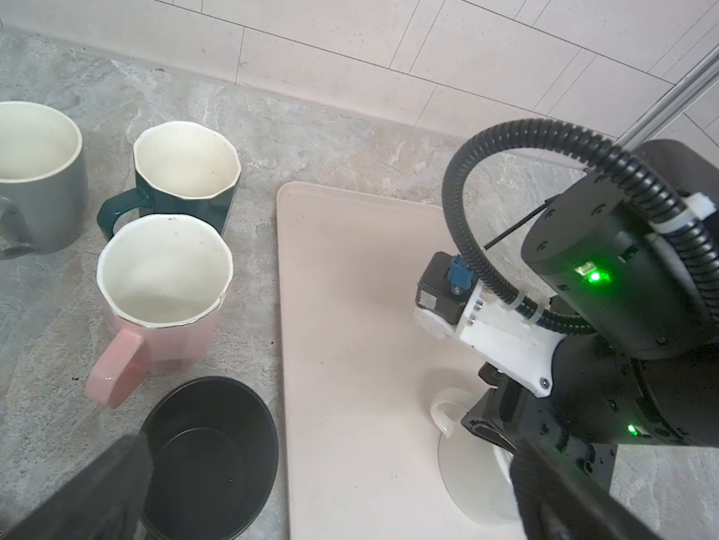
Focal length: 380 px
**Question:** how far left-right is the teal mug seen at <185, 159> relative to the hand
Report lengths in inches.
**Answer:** left 4.9 in

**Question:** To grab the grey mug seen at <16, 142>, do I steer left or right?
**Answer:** left

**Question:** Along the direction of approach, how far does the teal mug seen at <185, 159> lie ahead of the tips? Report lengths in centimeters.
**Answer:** about 27.8 cm

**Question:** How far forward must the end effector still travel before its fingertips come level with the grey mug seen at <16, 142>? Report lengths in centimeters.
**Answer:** about 25.1 cm

